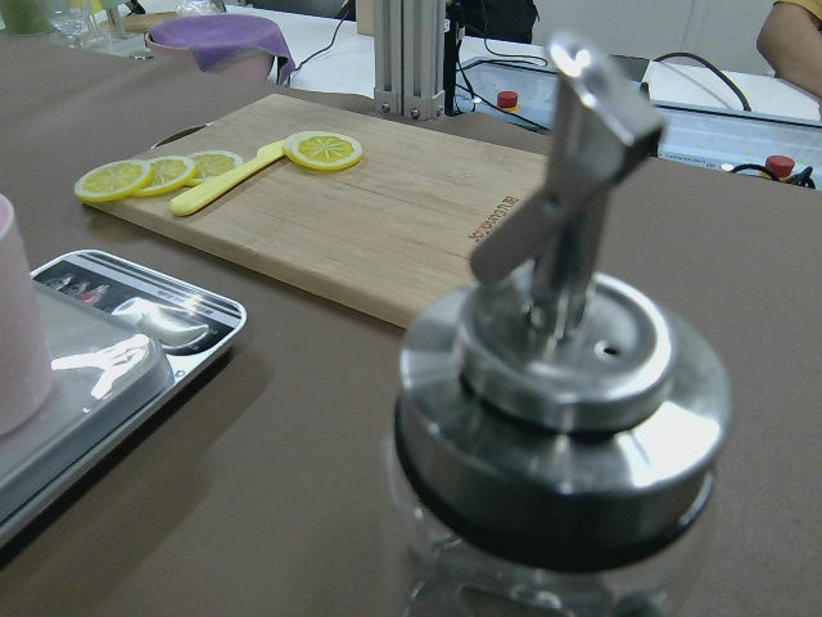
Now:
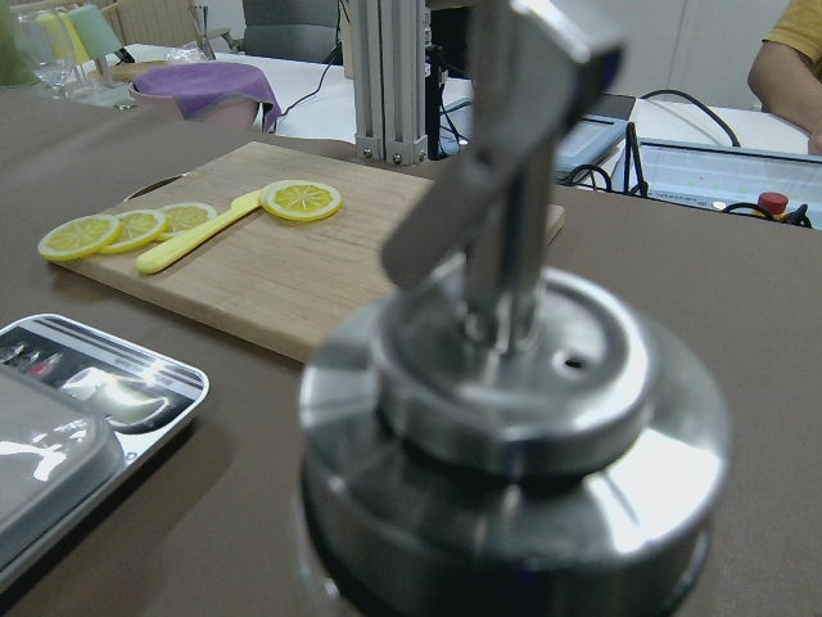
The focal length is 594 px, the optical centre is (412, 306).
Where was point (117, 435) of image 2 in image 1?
[166, 355]
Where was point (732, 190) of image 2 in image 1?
[741, 153]
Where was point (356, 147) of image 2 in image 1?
[374, 101]
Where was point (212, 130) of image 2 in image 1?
[231, 82]
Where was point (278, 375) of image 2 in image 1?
[306, 310]
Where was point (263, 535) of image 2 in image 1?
[301, 445]
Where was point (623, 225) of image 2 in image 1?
[633, 181]
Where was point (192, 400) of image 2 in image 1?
[231, 328]
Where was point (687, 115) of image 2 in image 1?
[700, 78]
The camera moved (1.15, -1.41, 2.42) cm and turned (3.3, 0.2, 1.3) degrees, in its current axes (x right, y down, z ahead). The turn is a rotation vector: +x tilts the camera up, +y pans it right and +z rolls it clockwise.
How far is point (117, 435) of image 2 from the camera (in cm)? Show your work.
Match in image 1: (166, 355)
Lens distortion: small
Corrected for the turn = (166, 355) rotated by (-3.3, -0.2, -1.3) degrees = (163, 395)
Disparity in x = 163 - 117 = 46 px
Pixels from centre = 163 - 412 = -249 px
Depth = (focal length * move right - pixels from centre * move ahead) / disparity = (594 * 1.15 - (-249) * 2.42) / 46 = (683.1 - (-602.58)) / 46 = 1285.68 / 46 = 27.9 cm
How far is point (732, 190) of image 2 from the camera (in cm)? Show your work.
Match in image 1: (741, 153)
Lens distortion: small
Corrected for the turn = (741, 153) rotated by (-3.3, -0.2, -1.3) degrees = (731, 182)
Disparity in y = 182 - 190 = -8 px, too small to triangulate
Estimated depth ≈ 70.7 cm
